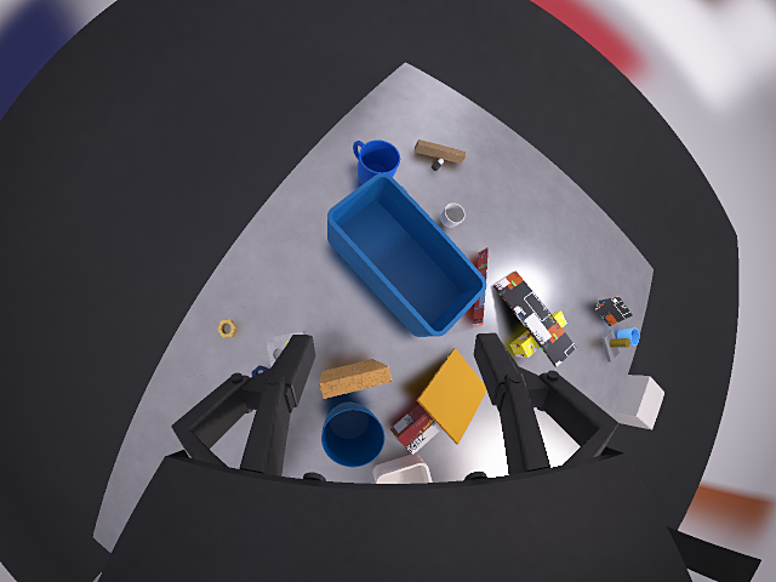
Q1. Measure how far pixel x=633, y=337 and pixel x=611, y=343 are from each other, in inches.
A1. Approximately 3.9 in.

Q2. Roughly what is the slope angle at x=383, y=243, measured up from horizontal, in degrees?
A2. Approximately 0 degrees.

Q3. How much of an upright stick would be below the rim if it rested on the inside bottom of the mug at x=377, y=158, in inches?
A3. Approximately 3.0 in.

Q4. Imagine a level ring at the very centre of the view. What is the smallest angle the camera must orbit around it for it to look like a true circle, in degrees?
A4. Approximately 14 degrees.

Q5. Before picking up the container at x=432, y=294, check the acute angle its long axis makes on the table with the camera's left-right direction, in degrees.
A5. Approximately 47 degrees.

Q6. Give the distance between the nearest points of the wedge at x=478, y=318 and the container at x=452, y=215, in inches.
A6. Approximately 2.9 in.

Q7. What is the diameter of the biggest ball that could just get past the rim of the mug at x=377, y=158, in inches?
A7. Approximately 2.9 in.

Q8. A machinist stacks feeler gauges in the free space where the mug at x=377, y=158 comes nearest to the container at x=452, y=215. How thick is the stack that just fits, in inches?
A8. Approximately 4.9 in.

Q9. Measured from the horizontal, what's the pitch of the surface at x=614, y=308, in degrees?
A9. Approximately 68 degrees.

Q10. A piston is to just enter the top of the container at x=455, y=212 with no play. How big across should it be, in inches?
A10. Approximately 1.7 in.

